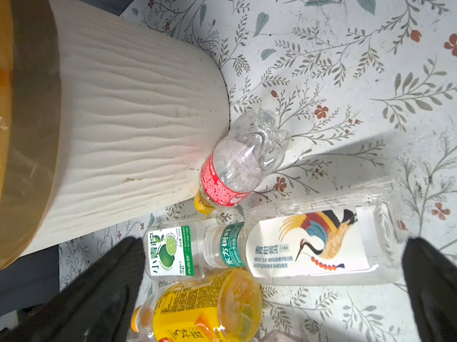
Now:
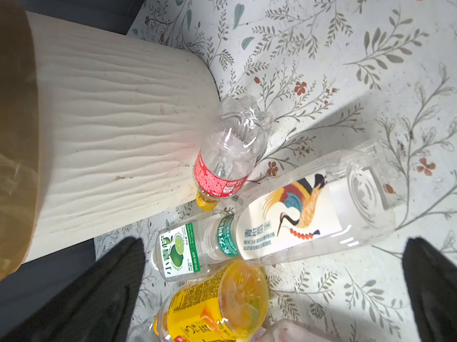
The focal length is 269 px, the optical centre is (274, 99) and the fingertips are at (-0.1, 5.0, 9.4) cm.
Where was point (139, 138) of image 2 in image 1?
[153, 140]
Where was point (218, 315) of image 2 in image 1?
[215, 324]
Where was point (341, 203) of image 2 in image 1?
[369, 241]
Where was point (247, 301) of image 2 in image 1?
[241, 310]
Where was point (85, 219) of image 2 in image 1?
[88, 219]
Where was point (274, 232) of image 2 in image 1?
[292, 256]
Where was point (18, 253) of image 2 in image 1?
[15, 252]
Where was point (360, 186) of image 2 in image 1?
[382, 223]
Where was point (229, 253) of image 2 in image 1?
[231, 263]
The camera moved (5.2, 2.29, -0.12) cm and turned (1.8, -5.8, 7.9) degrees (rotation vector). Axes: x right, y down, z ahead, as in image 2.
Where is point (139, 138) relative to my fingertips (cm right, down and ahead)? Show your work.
Same point in image 1: (153, 140)
Lens distortion: small
Without the rotation = (153, 140) rotated by (-1.8, 5.8, -7.9) degrees = (191, 161)
Shift in x = 191 - 139 = 52 px
Pixels from centre = 191 - 274 = -83 px
Depth = (focal length * move right - pixels from centre * move ahead) / shift = (269 * 5.2 - (-83) * (-0.12)) / 52 = (1398.8 - 9.96) / 52 = 1388.84 / 52 = 26.7 cm
Right of the camera ~ -13.3 cm
Down from the camera ~ 3.6 cm
Offset = (right, down, depth) - fingertips = (-13.3, 3.6, 26.7) - (-0.1, 5.0, 9.4) = (-13.2, -1.4, 17.3) cm
Between the fingers? no
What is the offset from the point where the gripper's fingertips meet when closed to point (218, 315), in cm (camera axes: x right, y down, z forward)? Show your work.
Same point in image 1: (215, 324)
Lens distortion: small
Without the rotation = (215, 324) rotated by (-1.8, 5.8, -7.9) degrees = (274, 340)
Shift in x = 274 - 218 = 56 px
Pixels from centre = 274 - 274 = 0 px
Depth = (focal length * move right - pixels from centre * move ahead) / shift = (269 * 5.2 - 0 * (-0.12)) / 56 = (1398.8 - 0) / 56 = 1398.8 / 56 = 25.0 cm
Right of the camera ~ -5.2 cm
Down from the camera ~ 18.9 cm
Offset = (right, down, depth) - fingertips = (-5.2, 18.9, 25.0) - (-0.1, 5.0, 9.4) = (-5.1, 13.9, 15.6) cm
Between the fingers? no
